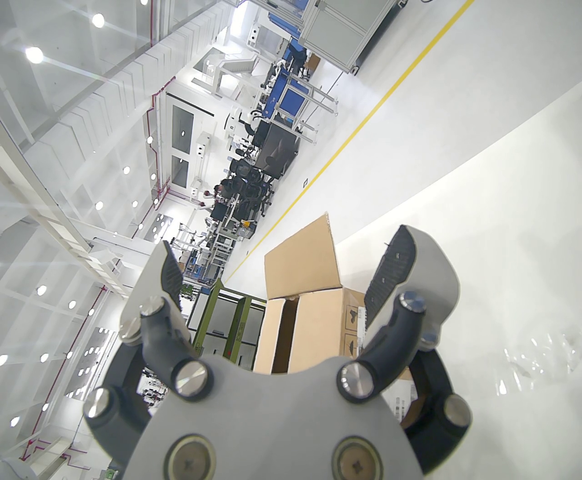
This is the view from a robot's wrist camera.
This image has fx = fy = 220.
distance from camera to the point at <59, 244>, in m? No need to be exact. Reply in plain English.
Approximately 3.9 m.

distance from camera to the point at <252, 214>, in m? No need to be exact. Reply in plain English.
Approximately 4.5 m.

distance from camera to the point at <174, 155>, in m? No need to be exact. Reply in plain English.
Approximately 5.6 m.

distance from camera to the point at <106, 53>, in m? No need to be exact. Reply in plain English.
Approximately 3.3 m.

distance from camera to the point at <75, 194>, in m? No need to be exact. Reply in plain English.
Approximately 3.6 m.

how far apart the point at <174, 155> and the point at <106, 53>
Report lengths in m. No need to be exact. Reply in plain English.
It's about 2.5 m.

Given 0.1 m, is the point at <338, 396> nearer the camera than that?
yes

